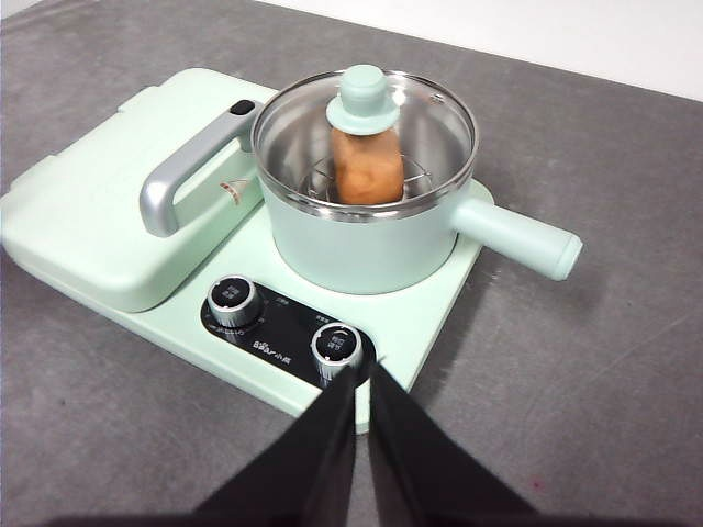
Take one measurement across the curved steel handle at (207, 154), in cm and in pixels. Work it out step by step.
Actual size ≈ 13.2 cm
Opposite edges: (144, 223), (255, 102)
Size in pixels = sqrt((255 - 144)^2 + (223 - 102)^2) = 164 px
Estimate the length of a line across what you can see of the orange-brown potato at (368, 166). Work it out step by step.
Actual size ≈ 4.7 cm
Opposite edges: (335, 166), (402, 166)
Size in pixels = 402 - 335 = 67 px
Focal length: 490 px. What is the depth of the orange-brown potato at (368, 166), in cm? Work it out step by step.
Depth = focal length * actual size / size in pixels = 490 * 4.7 / 67 = 34.4 cm
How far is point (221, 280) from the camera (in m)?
0.350
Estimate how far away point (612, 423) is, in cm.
35.8
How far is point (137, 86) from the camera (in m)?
0.655
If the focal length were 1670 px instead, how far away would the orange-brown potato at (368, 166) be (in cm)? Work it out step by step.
Depth = focal length * actual size / size in pixels = 1670 * 4.7 / 67 = 117.1 cm
